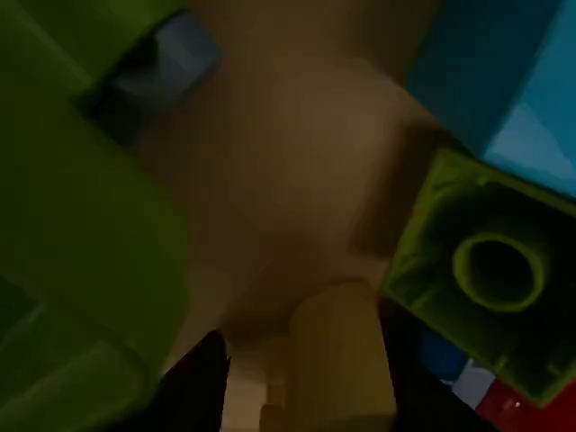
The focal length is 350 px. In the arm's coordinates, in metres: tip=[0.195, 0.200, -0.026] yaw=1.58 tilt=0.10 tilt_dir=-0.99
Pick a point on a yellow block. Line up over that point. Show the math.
Yellow block: pixel (341, 361)
Going straight down, the gripper lands at: (297, 346)
Offset right in the picture ≈ 0.010 m
Offset up in the picture ≈ 0.020 m (as if seen from straight overhead; perspective puts the point's pixel below the landing spot)
Picture right, in the arm's axes = (cos(yaw), sin(yaw)) = (cos(1.58), sin(1.58)) = (-0.009, 1.000)
Picture up, in the arm's axes = (-sin(yaw), cos(yaw)) = (-1.000, -0.009)
Move = offset right × picture right + offset up × picture up = 0.010 × (-0.009, 1.000) + 0.020 × (-1.000, -0.009) = (-0.020, 0.010) m
New position = tip + move = (0.195, 0.200) + (-0.020, 0.010) = (0.175, 0.210) m
Length of the move = √((-0.020)² + 0.010²) = 0.022 m
Lined up before moving (within 0.02 m)? 0.022 ≥ 0.02, so no
